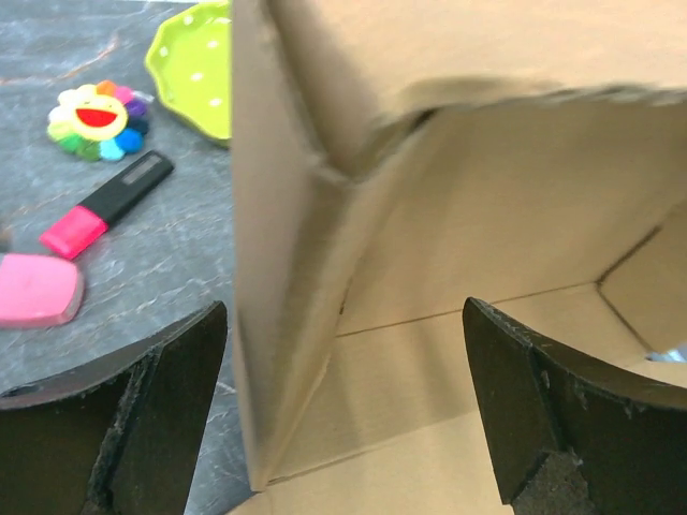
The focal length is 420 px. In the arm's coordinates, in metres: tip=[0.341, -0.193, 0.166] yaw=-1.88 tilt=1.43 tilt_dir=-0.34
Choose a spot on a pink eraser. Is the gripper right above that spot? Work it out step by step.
Pink eraser: at (41, 287)
Spot straight below the gripper: (297, 404)
Gap right in the picture ≈ -0.164 m
Gap up in the picture ≈ 0.056 m
Picture right, in the arm's axes = (cos(yaw), sin(yaw)) = (cos(-1.88), sin(-1.88)) = (-0.304, -0.953)
Picture up, in the arm's axes = (-sin(yaw), cos(yaw)) = (0.953, -0.304)
Move = gap right × picture right + gap up × picture up = -0.164 × (-0.304, -0.953) + 0.056 × (0.953, -0.304) = (0.103, 0.139) m
New position = tip + move = (0.341, -0.193) + (0.103, 0.139) = (0.444, -0.054) m
Length of the move = √(0.103² + 0.139²) = 0.173 m
Lined up (within 0.02 m)? 0.173 ≥ 0.02, so no
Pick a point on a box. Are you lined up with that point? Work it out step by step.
Box: at (449, 187)
Spot straight below the gripper: (297, 404)
Gap right in the picture ≈ 0.036 m
Gap up in the picture ≈ 0.047 m
Picture right, in the arm's axes = (cos(yaw), sin(yaw)) = (cos(-1.88), sin(-1.88)) = (-0.304, -0.953)
Picture up, in the arm's axes = (-sin(yaw), cos(yaw)) = (0.953, -0.304)
Move = gap right × picture right + gap up × picture up = 0.036 × (-0.304, -0.953) + 0.047 × (0.953, -0.304) = (0.034, -0.049) m
New position = tip + move = (0.341, -0.193) + (0.034, -0.049) = (0.375, -0.242) m
Length of the move = √(0.034² + (-0.049)²) = 0.060 m
Lined up (within 0.02 m)? 0.060 ≥ 0.02, so no
